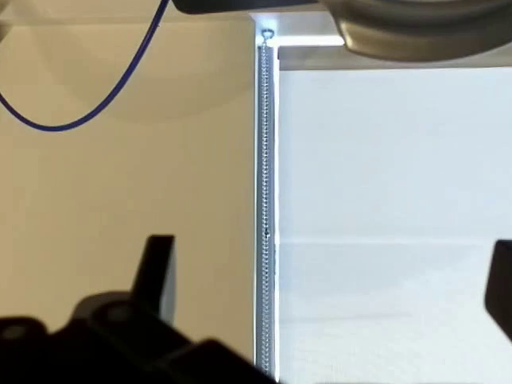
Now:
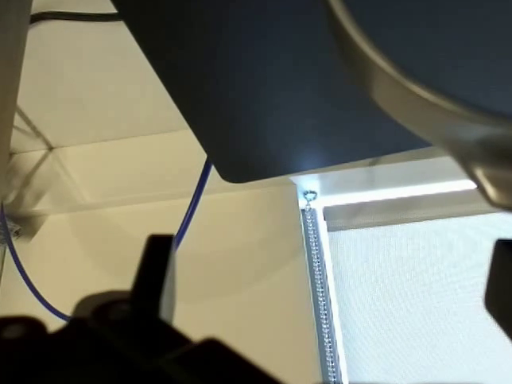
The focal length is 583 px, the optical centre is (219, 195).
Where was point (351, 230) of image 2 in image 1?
[301, 71]
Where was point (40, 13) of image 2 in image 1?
out of view
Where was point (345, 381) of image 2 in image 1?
[275, 204]
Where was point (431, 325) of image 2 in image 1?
[357, 164]
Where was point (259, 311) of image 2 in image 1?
[207, 137]
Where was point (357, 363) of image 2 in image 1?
[288, 190]
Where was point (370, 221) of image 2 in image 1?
[320, 65]
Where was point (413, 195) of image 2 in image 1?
hidden
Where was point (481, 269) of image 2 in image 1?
[410, 119]
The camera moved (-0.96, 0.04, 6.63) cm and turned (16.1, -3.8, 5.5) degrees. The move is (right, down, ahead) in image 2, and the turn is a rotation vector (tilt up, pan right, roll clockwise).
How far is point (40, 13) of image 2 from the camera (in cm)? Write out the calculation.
Same point in image 1: out of view, so can't triangulate
Estimated depth: about 64.8 cm
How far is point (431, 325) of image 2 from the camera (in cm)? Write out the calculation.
Same point in image 1: (357, 164)
Lens distortion: small
With the camera's turn undone = (357, 164) rotated by (-16.1, 3.8, -5.5) degrees = (407, 315)
Disparity in x = 407 - 431 = -24 px
Pixels from centre = 407 - 219 = 188 px
Depth = (focal length * move right - pixels from centre * move ahead) / disparity = (583 * (-0.96) - 188 * 6.63) / (-24) = (-559.68 - 1246.44) / (-24) = -1806.12 / (-24) = 75.3 cm
